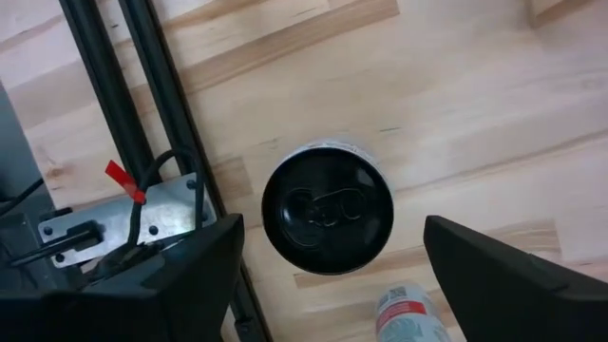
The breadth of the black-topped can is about 54mm.
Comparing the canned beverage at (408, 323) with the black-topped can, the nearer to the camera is the black-topped can.
